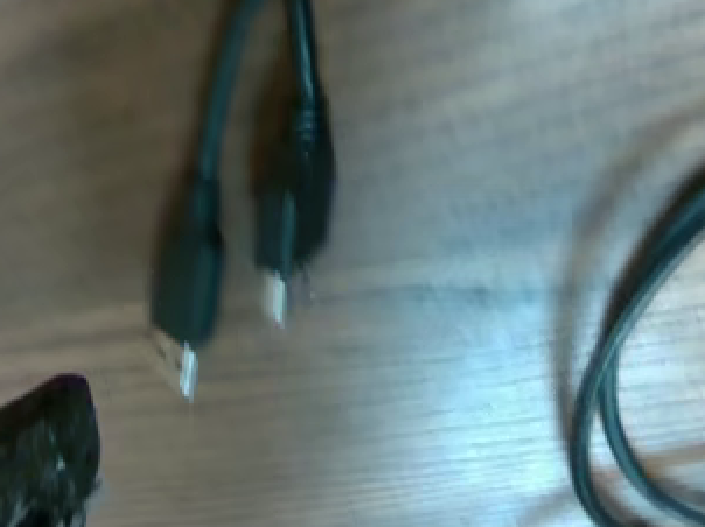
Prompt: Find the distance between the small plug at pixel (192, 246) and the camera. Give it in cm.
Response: 15.8 cm.

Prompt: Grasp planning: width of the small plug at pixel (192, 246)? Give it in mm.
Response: 15 mm.

